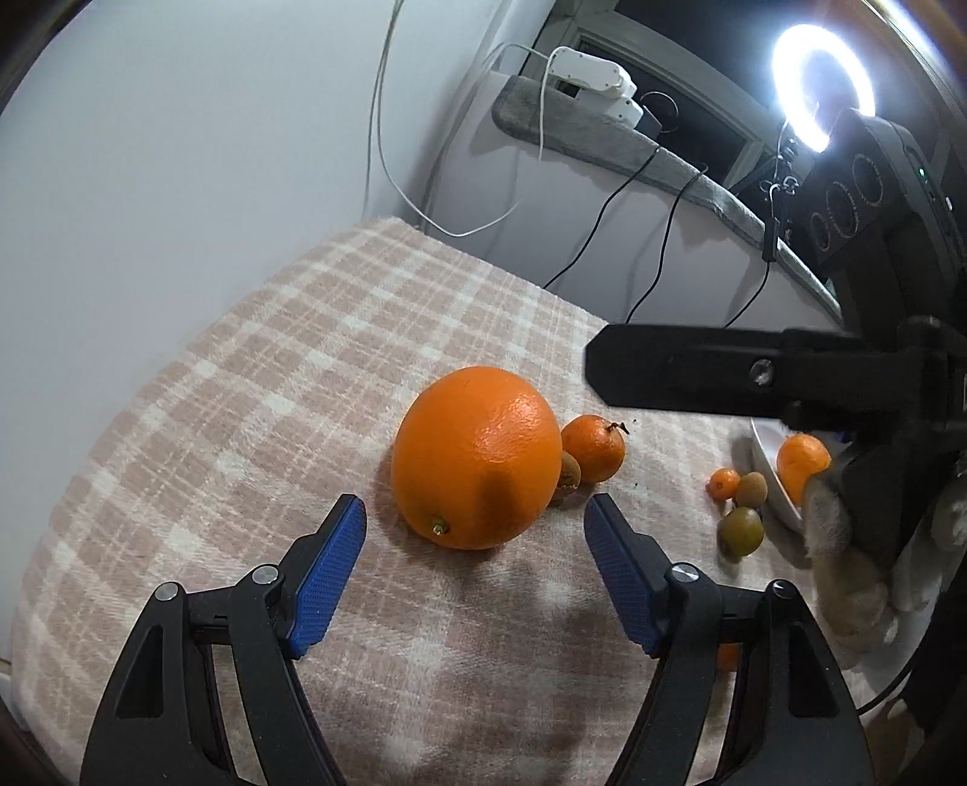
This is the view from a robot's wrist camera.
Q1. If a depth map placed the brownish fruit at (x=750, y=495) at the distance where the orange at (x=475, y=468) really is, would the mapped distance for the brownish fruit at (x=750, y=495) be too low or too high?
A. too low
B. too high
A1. A

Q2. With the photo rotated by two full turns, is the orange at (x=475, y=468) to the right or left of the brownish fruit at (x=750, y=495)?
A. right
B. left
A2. B

